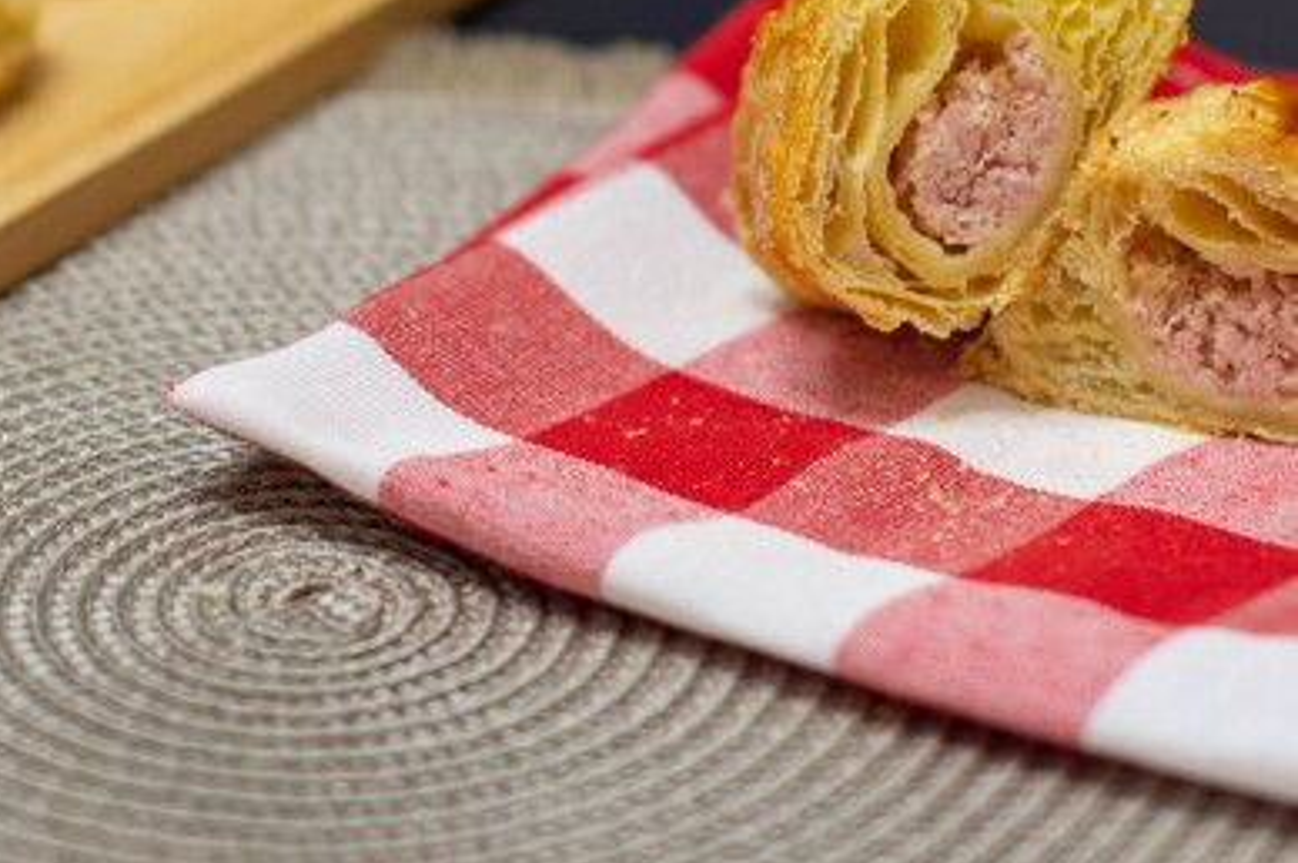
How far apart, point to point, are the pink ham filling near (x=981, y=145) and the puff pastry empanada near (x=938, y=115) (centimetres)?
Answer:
roughly 0.7cm
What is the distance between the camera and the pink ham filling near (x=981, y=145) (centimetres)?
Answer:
roughly 62.4cm
